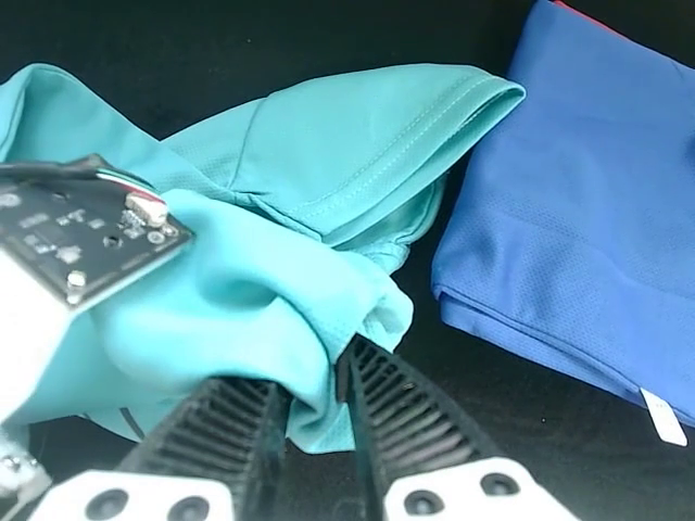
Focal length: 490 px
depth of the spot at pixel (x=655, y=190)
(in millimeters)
212mm
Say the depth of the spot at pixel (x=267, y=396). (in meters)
0.103m
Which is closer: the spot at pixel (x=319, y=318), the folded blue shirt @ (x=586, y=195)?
the spot at pixel (x=319, y=318)
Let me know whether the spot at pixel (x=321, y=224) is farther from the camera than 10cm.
yep
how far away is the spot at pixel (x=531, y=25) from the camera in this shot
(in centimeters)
24.1cm
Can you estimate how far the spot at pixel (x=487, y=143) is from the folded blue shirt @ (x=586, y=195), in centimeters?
4.6cm
